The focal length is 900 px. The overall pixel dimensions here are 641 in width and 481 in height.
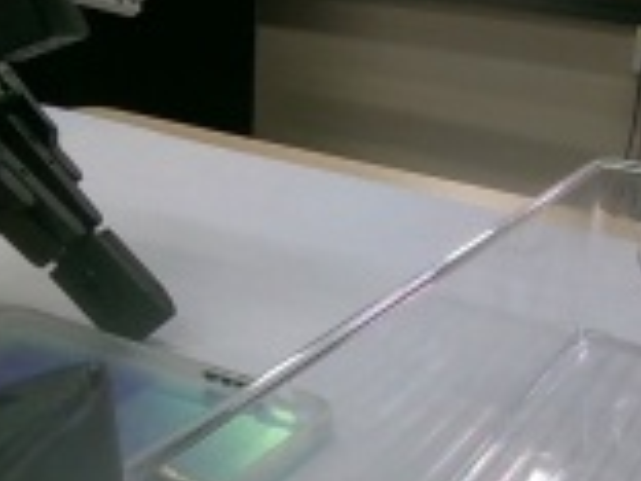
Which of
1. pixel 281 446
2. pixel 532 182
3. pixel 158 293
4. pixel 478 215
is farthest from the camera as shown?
pixel 532 182

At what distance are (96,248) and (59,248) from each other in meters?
0.01

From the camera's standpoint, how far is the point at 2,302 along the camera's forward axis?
0.39 m

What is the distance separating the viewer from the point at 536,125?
163.4 cm

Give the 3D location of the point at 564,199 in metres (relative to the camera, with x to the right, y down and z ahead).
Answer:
(0.082, -0.014, 0.294)

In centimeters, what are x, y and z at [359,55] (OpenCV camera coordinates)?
(8.4, -35.5, 179.0)

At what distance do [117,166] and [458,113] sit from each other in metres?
1.22

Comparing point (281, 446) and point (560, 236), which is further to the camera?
point (560, 236)

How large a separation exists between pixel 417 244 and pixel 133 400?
18.8 cm

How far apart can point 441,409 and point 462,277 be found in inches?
1.49

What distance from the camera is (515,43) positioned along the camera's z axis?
1.60 meters

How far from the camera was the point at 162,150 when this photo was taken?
1.980 ft

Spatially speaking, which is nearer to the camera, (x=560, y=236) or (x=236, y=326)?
(x=560, y=236)

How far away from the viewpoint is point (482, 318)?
0.25 metres

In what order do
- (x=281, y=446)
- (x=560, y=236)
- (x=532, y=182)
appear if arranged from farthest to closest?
(x=532, y=182) → (x=560, y=236) → (x=281, y=446)

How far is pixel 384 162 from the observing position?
1836mm

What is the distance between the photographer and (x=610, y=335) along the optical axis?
338 millimetres

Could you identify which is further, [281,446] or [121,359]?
[121,359]

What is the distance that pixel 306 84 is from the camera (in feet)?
6.17

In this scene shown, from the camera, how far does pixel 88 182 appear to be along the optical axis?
0.55m

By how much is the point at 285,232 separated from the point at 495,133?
1281 mm

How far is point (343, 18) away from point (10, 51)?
1514 millimetres

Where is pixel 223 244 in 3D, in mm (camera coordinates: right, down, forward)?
(-45, 3, 452)
